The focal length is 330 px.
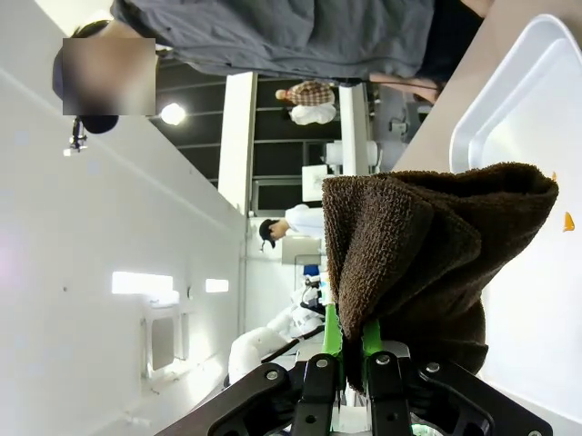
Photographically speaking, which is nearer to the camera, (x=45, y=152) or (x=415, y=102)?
(x=45, y=152)

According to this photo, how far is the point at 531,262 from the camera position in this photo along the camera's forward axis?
268mm

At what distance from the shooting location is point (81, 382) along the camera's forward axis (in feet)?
5.675

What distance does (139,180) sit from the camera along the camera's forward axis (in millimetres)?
2656

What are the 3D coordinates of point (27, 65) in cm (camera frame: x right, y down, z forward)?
(-150.5, -94.6, 133.3)

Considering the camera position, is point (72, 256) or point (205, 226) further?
point (205, 226)

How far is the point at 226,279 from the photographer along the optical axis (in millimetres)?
4762

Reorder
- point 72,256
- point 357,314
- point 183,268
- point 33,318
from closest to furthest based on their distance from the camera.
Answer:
point 357,314 < point 33,318 < point 72,256 < point 183,268

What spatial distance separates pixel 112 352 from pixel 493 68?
8.628 ft

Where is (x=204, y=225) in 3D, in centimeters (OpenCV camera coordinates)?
(-101.2, -3.0, 400.8)

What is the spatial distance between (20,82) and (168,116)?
12.741 feet

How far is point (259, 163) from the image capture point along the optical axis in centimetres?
575.4

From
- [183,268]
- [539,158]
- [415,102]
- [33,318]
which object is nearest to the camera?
[539,158]

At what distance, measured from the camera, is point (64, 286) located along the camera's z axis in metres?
1.721

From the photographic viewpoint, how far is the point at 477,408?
0.070 meters

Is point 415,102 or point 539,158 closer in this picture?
point 539,158

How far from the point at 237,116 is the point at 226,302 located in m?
3.134

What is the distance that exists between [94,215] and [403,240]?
239.7 cm

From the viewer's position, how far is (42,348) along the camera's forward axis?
1.459 meters

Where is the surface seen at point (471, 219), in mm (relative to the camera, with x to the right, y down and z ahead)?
(63, -3, 101)

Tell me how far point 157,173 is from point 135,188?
0.402m

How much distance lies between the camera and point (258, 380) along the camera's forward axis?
9.3cm

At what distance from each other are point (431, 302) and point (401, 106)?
2581 millimetres
